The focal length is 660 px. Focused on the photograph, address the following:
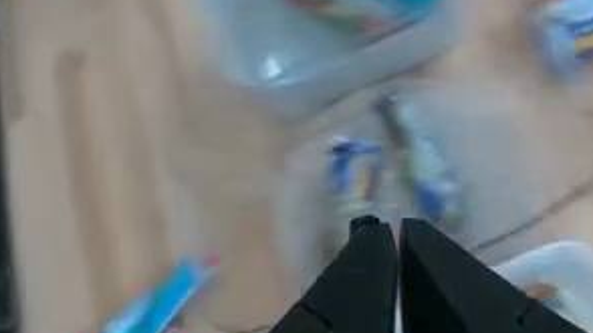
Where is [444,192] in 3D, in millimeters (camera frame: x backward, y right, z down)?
(-448, 103, 18)

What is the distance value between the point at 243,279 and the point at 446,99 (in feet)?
0.680

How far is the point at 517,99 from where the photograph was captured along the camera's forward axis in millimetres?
487

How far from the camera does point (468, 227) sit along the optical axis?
1.491ft

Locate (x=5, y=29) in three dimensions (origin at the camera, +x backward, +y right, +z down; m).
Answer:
(-0.706, -0.304, -0.144)

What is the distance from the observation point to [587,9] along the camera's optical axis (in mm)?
473

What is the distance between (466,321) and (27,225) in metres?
0.582

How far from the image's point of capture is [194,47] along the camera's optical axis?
2.005 ft

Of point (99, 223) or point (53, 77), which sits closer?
point (99, 223)

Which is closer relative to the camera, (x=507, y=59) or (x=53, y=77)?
(x=507, y=59)

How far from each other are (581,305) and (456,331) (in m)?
0.365

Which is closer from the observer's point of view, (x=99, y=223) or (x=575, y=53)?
(x=575, y=53)

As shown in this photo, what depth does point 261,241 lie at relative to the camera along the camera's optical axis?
1.681ft

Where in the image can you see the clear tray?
(410, 176)

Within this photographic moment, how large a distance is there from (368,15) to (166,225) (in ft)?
0.777

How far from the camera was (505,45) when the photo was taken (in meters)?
0.508

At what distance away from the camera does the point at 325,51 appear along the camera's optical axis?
21.80 inches

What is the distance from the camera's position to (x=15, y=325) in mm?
550
